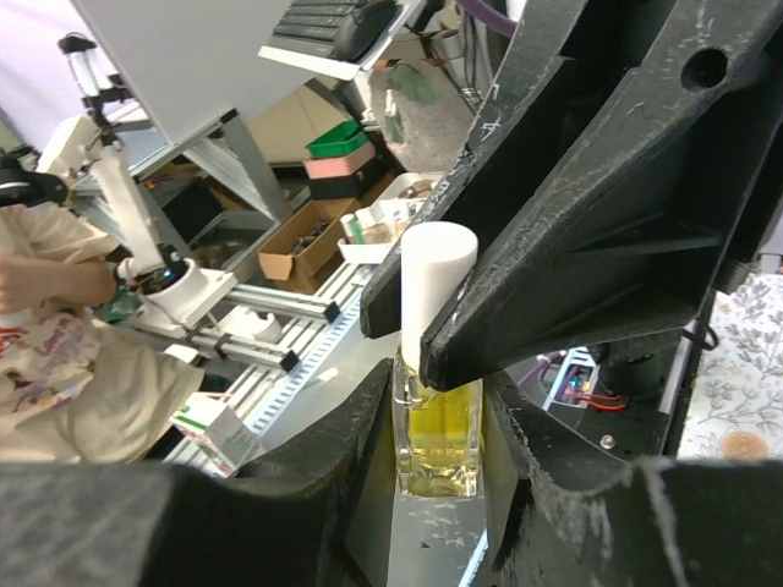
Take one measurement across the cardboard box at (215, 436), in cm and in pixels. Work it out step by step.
Real size ≈ 5.4 cm
Edges: (202, 449), (237, 415)
Size in the image = √((237 - 202)² + (449 - 415)²) = 49 px
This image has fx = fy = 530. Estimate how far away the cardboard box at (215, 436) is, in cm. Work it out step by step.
Distance from the camera = focal length × real size / size in the image = 530 × 5.4 / 49 = 58.4 cm
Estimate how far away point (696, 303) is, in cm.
13.6
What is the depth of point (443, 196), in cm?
12.2
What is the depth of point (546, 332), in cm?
12.4
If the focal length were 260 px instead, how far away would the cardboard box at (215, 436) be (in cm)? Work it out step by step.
Distance from the camera = focal length × real size / size in the image = 260 × 5.4 / 49 = 28.7 cm
